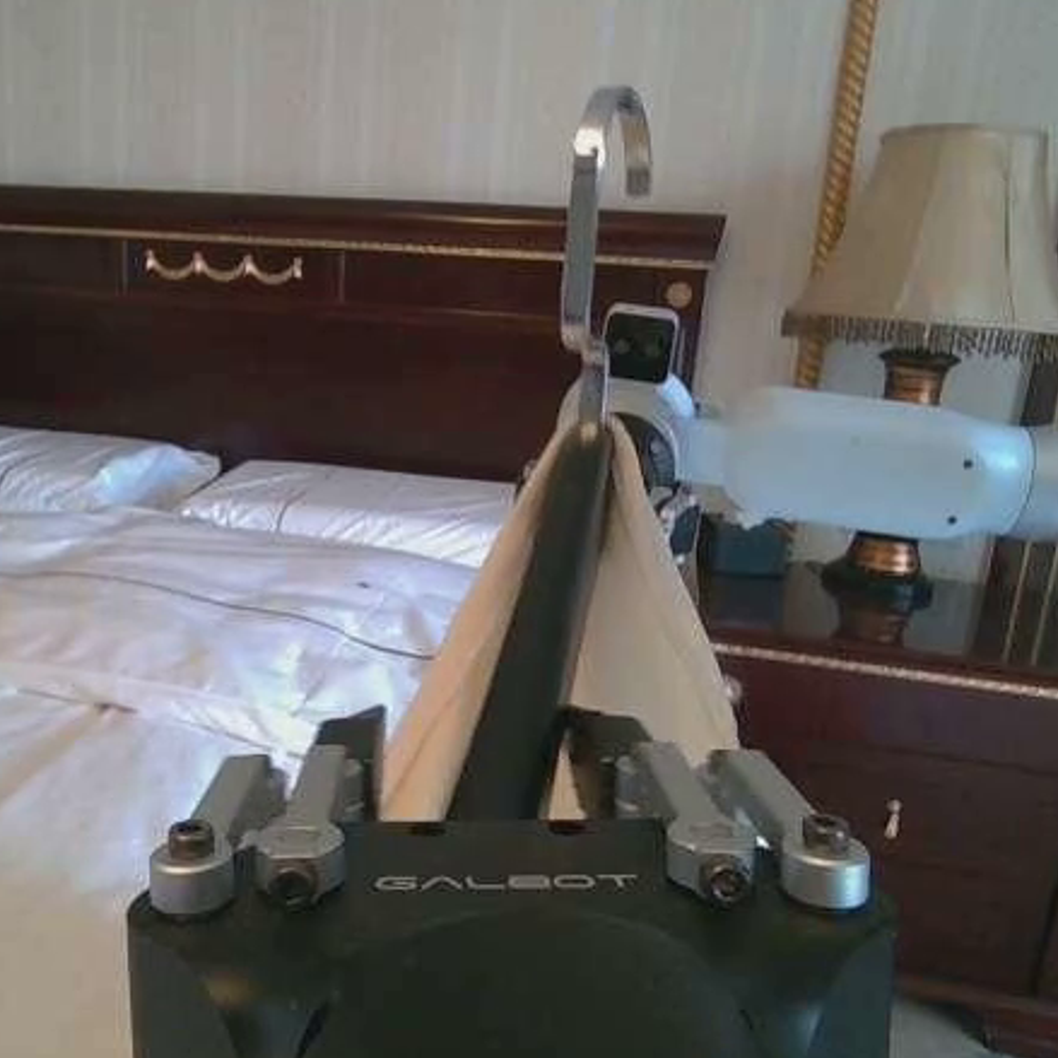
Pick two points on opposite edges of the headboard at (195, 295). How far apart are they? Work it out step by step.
Physical span ≈ 52.0 cm
Edge pixels: (188, 444), (200, 194)
Span in the image = √((200 − 188)² + (444 − 194)²) = 250 px
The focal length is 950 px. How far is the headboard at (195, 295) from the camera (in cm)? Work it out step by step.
Depth = focal length × physical span / span in the image = 950 × 52.0 / 250 = 197.6 cm
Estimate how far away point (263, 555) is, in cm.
124.9
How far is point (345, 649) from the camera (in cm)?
102.1
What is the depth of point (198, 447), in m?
2.06
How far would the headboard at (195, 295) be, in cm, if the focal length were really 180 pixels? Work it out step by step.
Depth = focal length × physical span / span in the image = 180 × 52.0 / 250 = 37.4 cm
